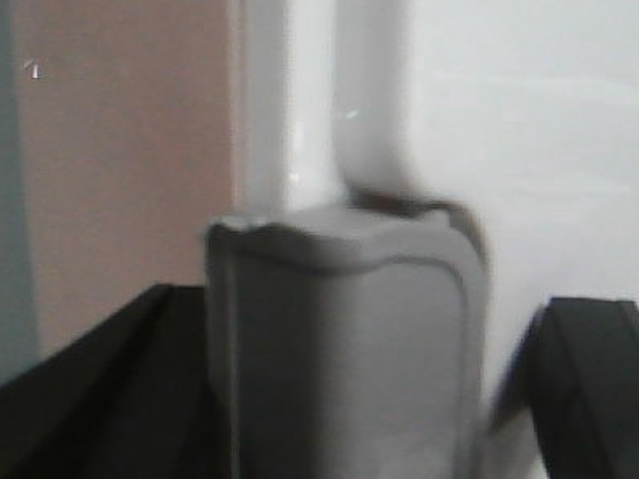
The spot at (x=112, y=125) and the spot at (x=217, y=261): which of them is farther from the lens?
spot at (x=112, y=125)
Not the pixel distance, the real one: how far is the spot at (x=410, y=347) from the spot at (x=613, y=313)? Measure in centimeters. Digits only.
3.3
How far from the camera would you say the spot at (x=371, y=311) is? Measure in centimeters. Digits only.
8.5
